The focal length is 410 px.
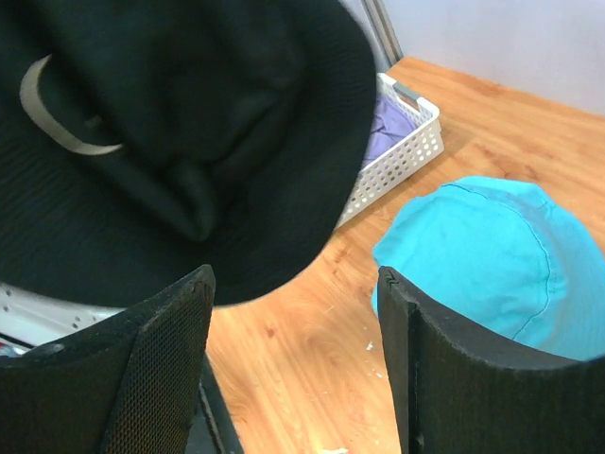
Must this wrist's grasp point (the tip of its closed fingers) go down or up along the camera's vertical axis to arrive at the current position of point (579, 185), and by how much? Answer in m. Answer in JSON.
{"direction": "up", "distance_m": 0.074}

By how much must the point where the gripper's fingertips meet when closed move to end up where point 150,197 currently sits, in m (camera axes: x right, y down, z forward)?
(-0.073, -0.033, 0.053)

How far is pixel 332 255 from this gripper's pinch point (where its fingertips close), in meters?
0.536

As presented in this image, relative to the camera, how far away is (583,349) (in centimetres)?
31.6

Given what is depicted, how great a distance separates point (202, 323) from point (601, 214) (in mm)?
552

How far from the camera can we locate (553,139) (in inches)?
23.42

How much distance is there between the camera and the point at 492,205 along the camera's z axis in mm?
316

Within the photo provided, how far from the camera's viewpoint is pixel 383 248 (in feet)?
1.174

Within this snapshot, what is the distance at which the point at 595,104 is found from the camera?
1.885 ft

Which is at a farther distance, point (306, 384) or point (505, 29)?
point (505, 29)

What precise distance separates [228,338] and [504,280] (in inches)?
20.08

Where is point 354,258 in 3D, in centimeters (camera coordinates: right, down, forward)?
(8.5, 5.1, 65.5)

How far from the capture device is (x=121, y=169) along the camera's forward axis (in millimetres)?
193

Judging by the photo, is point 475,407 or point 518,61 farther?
point 518,61

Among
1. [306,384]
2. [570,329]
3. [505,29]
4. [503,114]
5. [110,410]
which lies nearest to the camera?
[110,410]

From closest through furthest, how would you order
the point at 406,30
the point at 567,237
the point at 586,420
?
1. the point at 586,420
2. the point at 567,237
3. the point at 406,30

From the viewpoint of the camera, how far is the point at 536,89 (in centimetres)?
65.1

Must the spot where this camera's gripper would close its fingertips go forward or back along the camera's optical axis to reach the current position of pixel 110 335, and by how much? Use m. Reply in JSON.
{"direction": "back", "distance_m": 0.064}

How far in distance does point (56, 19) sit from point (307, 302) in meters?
0.545

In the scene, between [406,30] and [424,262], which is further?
[406,30]

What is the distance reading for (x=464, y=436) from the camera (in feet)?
0.219

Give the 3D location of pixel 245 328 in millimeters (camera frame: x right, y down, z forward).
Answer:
(-96, 171, 686)

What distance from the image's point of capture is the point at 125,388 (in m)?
0.079

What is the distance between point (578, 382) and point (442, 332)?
0.042 m

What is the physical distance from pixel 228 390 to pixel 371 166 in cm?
41.4

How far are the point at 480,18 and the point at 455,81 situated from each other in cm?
14.6

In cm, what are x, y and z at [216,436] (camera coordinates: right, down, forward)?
(-12.4, 30.5, 59.3)
